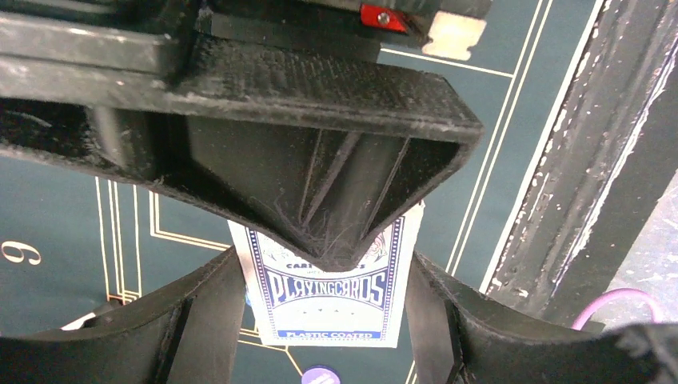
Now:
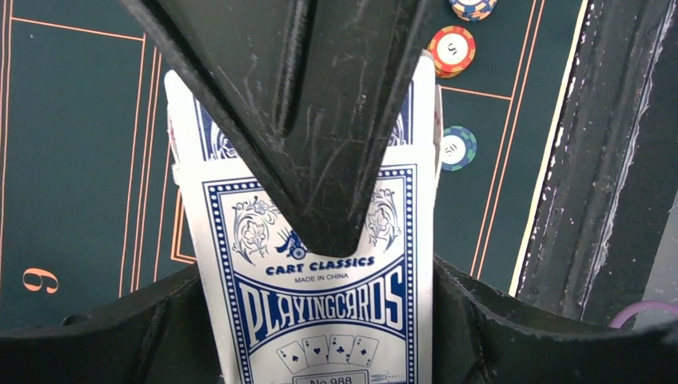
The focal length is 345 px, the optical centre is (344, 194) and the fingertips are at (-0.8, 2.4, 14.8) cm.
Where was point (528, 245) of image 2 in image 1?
[512, 228]
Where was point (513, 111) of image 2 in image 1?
[514, 89]
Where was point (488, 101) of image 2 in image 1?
[489, 77]
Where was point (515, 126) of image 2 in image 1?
[514, 105]
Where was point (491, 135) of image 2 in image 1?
[487, 115]
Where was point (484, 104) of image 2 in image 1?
[483, 80]
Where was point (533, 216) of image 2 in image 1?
[521, 200]
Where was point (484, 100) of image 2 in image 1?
[485, 76]
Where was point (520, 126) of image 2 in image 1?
[519, 107]
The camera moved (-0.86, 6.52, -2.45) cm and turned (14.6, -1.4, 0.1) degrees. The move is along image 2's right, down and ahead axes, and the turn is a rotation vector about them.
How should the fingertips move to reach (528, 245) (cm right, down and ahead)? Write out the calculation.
In image 1: (512, 228)
Lens distortion: small
With the camera's turn undone = (512, 228) rotated by (-14.6, 1.4, -0.1) degrees = (533, 322)
Parallax in y = 322 − 245 = 77 px
Pixels from centre = 322 − 194 = 128 px
Depth = (focal length × move down − pixels from centre × move ahead) ÷ parallax = (345 × 6.52 − 128 × (-2.45)) ÷ 77 = (2249.4 − (-313.6)) ÷ 77 = 2563 ÷ 77 = 33.3 cm
Right of the camera ≈ 18.0 cm
Down from the camera ≈ 4.9 cm
From the fingertips = (right, down, depth) − fingertips = (18.0, 4.9, 33.3) − (-0.8, 2.4, 14.8) = (18.8, 2.5, 18.5) cm
Would the fingertips close on that exact spot? no
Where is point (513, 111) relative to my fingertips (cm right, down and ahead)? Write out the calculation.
In image 1: (514, 89)
Lens distortion: small
With the camera's turn undone = (514, 89) rotated by (-14.6, 1.4, -0.1) degrees = (517, 179)
Parallax in y = 179 − 111 = 68 px
Pixels from centre = 179 − 194 = -15 px
Depth = (focal length × move down − pixels from centre × move ahead) ÷ parallax = (345 × 6.52 − (-15) × (-2.45)) ÷ 68 = (2249.4 − 36.75) ÷ 68 = 2212.65 ÷ 68 = 32.5 cm
Right of the camera ≈ 16.1 cm
Down from the camera ≈ -7.9 cm
From the fingertips = (right, down, depth) − fingertips = (16.1, -7.9, 32.5) − (-0.8, 2.4, 14.8) = (16.9, -10.3, 17.7) cm
Would the fingertips close on that exact spot? no
